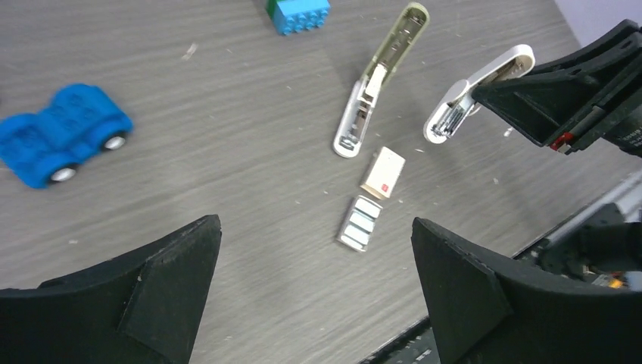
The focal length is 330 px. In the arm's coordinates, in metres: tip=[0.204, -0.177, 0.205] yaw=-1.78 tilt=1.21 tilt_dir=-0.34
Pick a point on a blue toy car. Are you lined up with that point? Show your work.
Blue toy car: pixel (52, 138)
Spot straight below the gripper: (256, 259)
Error right in the picture ≈ -0.174 m
Error up in the picture ≈ 0.089 m
Picture right, in the arm's axes = (cos(yaw), sin(yaw)) = (cos(-1.78), sin(-1.78)) = (-0.208, -0.978)
Picture up, in the arm's axes = (-sin(yaw), cos(yaw)) = (0.978, -0.208)
Move = error right * picture right + error up * picture up = -0.174 * (-0.208, -0.978) + 0.089 * (0.978, -0.208) = (0.123, 0.152) m
Target = tip + move = (0.204, -0.177) + (0.123, 0.152) = (0.327, -0.025) m
Length of the move = sqrt(0.123^2 + 0.152^2) = 0.196 m
Lined up (within 0.02 m)? 0.196 >= 0.02, so no
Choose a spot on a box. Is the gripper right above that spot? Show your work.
Box: pixel (384, 171)
Spot straight below the gripper: (256, 259)
Error right in the picture ≈ 0.138 m
Error up in the picture ≈ 0.102 m
Picture right, in the arm's axes = (cos(yaw), sin(yaw)) = (cos(-1.78), sin(-1.78)) = (-0.208, -0.978)
Picture up, in the arm's axes = (-sin(yaw), cos(yaw)) = (0.978, -0.208)
Move = error right * picture right + error up * picture up = 0.138 * (-0.208, -0.978) + 0.102 * (0.978, -0.208) = (0.071, -0.156) m
Target = tip + move = (0.204, -0.177) + (0.071, -0.156) = (0.275, -0.333) m
Length of the move = sqrt(0.071^2 + (-0.156)^2) = 0.171 m
Lined up (within 0.02 m)? 0.171 >= 0.02, so no
